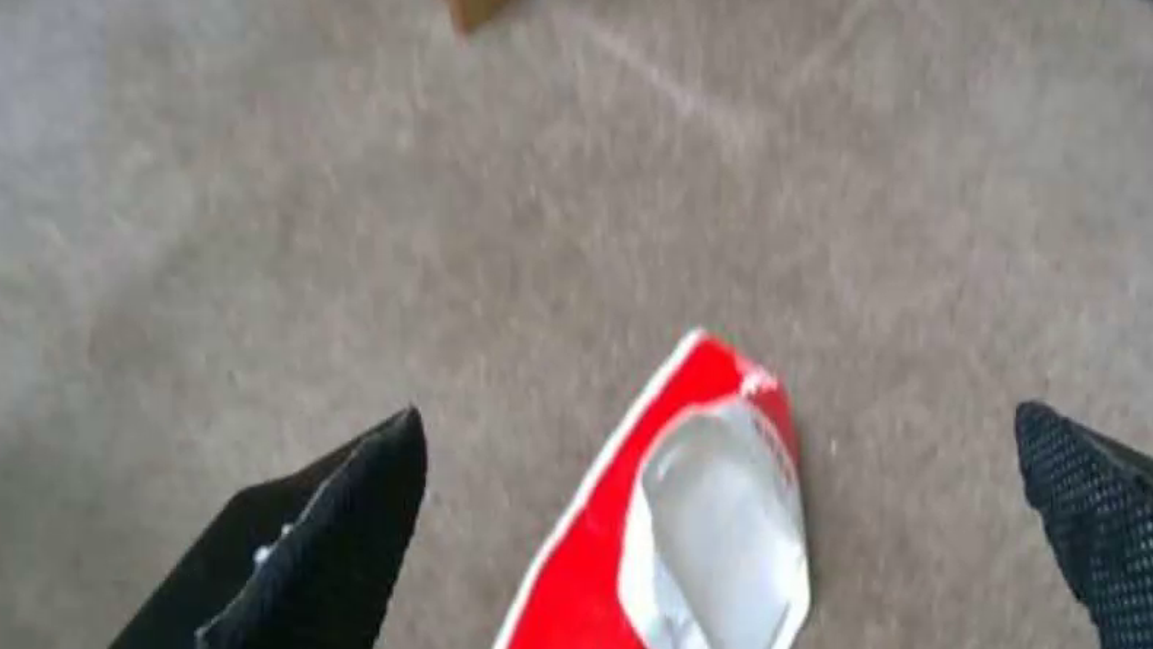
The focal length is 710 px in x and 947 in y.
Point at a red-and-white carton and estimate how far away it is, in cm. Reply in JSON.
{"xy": [663, 598], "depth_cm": 24.6}
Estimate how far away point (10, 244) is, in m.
0.378
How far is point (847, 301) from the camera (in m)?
0.360
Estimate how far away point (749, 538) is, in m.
0.275
